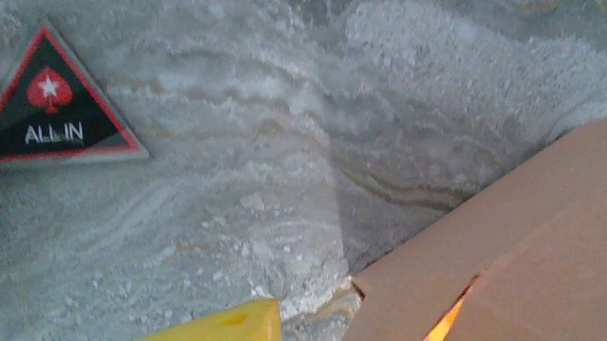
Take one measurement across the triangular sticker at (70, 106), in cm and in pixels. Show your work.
Real span ≈ 4.7 cm
Endpoints: (67, 44), (74, 163)
Apparent span = sqrt((74 - 67)^2 + (163 - 44)^2) = 119 px
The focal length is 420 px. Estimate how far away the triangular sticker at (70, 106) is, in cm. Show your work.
Depth = focal length * real span / apparent span = 420 * 4.7 / 119 = 16.6 cm
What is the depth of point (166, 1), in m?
0.180
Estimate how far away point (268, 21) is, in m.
0.192
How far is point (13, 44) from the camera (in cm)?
16.4
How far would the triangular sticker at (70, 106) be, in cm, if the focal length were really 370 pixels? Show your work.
Depth = focal length * real span / apparent span = 370 * 4.7 / 119 = 14.6 cm
